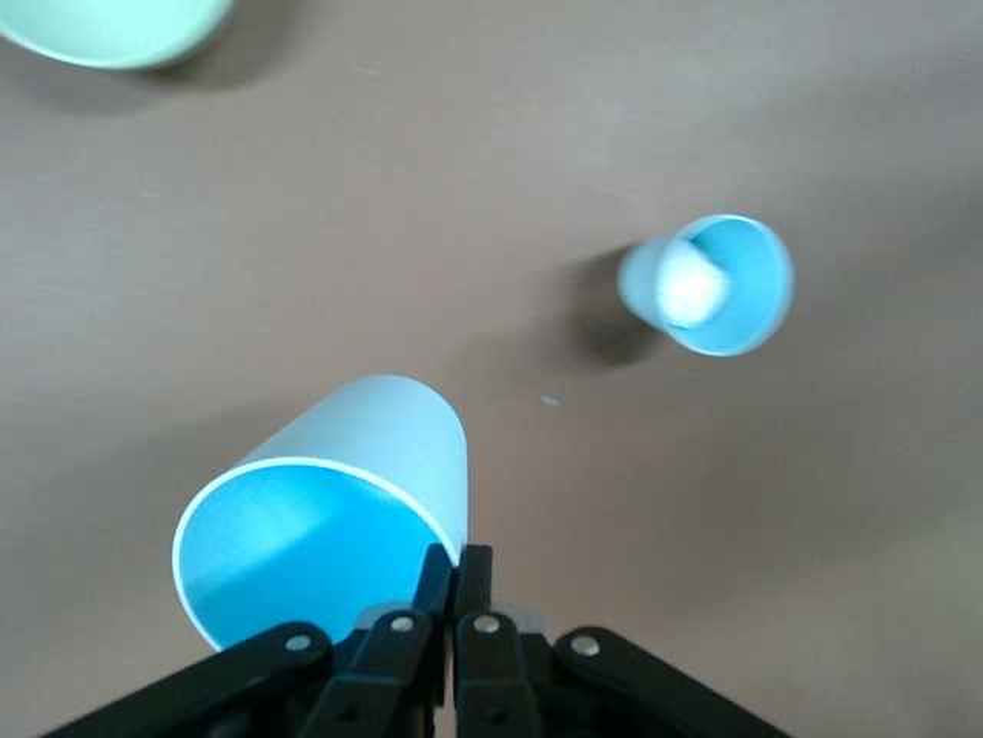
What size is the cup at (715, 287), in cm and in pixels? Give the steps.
Actual span ≈ 8.8 cm
Edge pixels: (642, 318), (789, 258)
Span in pixels = √((789 − 642)² + (318 − 258)²) = 159 px
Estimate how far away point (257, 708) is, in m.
0.099
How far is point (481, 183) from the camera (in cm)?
36.8
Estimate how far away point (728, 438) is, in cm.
43.6
